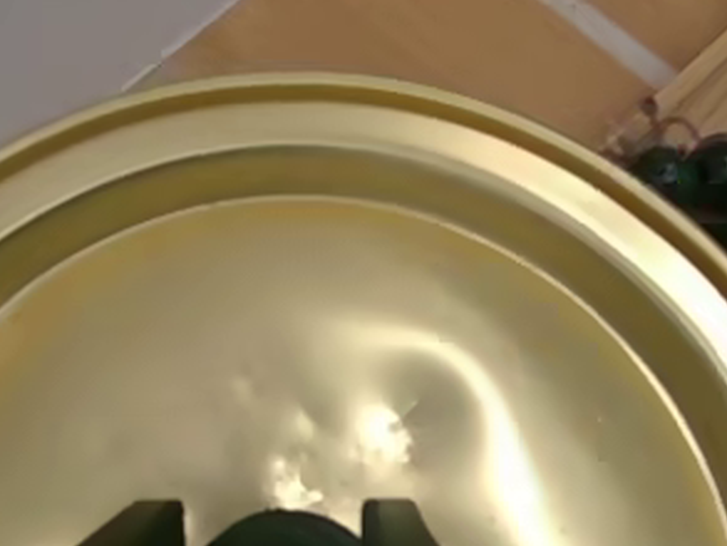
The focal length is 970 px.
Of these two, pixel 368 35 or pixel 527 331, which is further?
pixel 368 35

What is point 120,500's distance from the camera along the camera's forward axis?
140 mm

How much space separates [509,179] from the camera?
0.476 feet

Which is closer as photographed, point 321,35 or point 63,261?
point 63,261

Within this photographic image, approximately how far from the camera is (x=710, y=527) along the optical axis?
0.454ft

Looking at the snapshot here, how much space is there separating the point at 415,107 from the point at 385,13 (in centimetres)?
24.2

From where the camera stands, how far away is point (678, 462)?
5.55 inches

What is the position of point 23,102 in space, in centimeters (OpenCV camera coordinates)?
(-11.7, -5.9, 33.6)

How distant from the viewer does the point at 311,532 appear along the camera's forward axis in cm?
11.9

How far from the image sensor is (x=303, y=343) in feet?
0.48

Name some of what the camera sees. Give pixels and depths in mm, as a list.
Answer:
- gold lid (311, 301): 147 mm

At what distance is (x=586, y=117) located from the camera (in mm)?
359

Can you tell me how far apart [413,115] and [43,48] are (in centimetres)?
21.6

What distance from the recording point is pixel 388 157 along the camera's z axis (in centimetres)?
14.7

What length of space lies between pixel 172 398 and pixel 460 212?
0.170 feet

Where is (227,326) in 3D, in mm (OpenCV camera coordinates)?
(-21, 8, 147)

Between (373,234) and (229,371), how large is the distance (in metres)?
0.03

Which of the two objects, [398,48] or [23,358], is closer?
[23,358]
